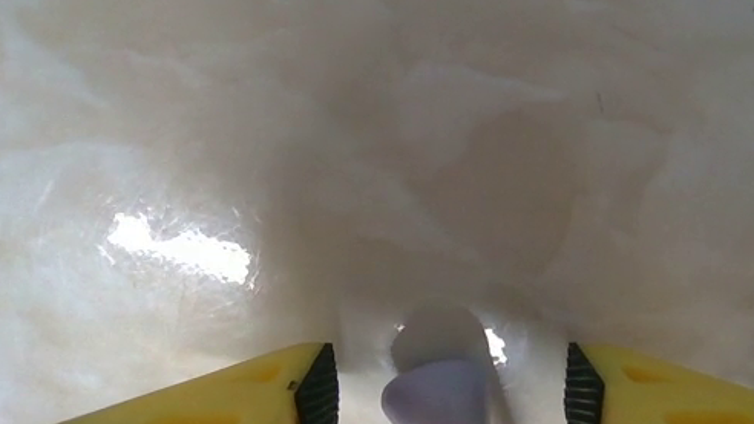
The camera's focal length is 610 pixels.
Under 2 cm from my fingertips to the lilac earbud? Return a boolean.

True

